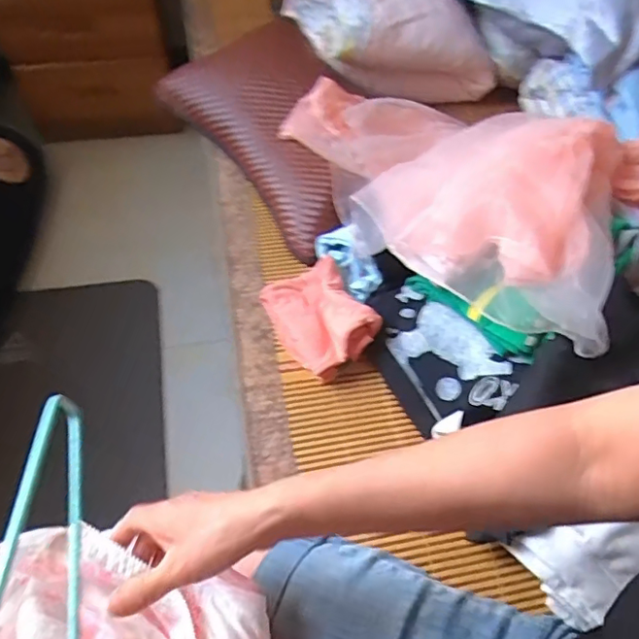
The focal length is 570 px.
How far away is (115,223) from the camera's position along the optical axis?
1.483 metres

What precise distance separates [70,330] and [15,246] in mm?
334

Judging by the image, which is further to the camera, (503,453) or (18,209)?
(18,209)

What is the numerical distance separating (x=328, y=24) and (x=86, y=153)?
803 millimetres

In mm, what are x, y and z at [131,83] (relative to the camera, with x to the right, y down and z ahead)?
(-503, -632, 1520)

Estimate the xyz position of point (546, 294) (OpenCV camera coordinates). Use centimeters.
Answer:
(21.1, -2.3, 52.8)

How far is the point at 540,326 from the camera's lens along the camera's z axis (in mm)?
535

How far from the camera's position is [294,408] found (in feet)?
2.119

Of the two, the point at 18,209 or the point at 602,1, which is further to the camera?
the point at 18,209

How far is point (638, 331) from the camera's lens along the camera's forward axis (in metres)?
0.518

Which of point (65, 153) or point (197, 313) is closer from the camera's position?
point (197, 313)

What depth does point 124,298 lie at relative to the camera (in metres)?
1.314

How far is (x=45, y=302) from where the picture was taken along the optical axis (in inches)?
50.44

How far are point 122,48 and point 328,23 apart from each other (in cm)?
72.9

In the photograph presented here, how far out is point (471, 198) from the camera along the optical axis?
0.576m

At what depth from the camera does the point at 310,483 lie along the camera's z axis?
377mm

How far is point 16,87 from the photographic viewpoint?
154.9 centimetres

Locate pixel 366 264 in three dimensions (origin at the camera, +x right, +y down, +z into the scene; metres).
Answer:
(0.061, -0.071, 0.737)

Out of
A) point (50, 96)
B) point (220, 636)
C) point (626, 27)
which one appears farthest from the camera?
point (50, 96)

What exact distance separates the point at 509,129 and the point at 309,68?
1.246 ft

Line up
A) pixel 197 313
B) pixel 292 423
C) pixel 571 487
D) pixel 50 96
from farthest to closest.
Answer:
pixel 50 96, pixel 197 313, pixel 292 423, pixel 571 487

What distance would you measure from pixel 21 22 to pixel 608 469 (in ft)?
5.305

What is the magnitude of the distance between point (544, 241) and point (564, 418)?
22.5 cm
